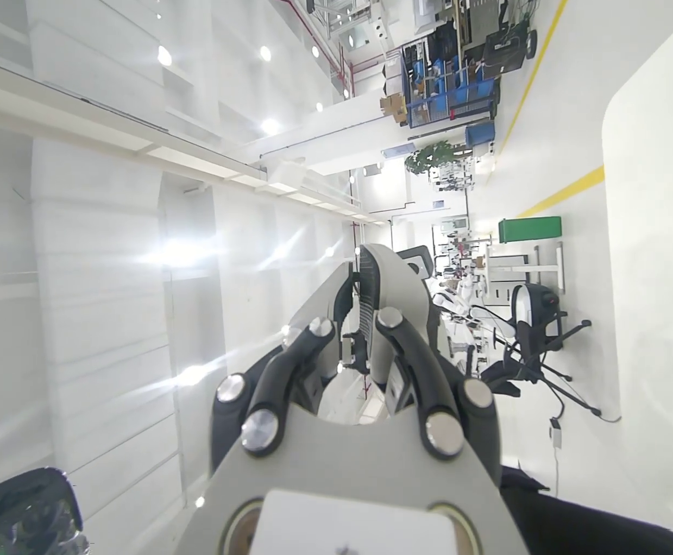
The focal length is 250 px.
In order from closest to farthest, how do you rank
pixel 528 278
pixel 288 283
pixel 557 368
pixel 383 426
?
1. pixel 383 426
2. pixel 557 368
3. pixel 528 278
4. pixel 288 283

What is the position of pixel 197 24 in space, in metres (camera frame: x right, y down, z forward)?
(-2.133, -3.923, 3.610)

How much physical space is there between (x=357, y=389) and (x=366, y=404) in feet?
1.53

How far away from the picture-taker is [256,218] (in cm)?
521.1

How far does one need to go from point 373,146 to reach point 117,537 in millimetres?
7092

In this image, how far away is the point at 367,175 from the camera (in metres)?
7.17

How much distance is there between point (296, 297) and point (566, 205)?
507.4cm

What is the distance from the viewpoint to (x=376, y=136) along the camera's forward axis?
4.93 metres

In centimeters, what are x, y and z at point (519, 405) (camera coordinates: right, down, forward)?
(274.2, 189.8, 355.8)

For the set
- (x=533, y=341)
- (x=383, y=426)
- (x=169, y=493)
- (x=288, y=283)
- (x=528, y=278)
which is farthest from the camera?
(x=288, y=283)

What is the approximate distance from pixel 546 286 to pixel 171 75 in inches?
231.77

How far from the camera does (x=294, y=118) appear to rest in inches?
228.38

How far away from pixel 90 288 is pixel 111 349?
2.650 ft

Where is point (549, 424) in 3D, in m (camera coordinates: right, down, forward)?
(2.480, 1.698, 2.761)

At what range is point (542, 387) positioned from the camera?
111.02 inches

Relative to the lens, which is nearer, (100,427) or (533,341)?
(533,341)

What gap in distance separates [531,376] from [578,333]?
21.83 inches

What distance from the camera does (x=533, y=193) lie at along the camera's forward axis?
2.71m

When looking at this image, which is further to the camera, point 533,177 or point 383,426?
point 533,177

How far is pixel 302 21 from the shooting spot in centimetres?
527.7

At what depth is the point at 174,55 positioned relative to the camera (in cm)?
355.3

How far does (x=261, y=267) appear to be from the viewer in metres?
5.24

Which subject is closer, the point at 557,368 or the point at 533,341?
the point at 533,341
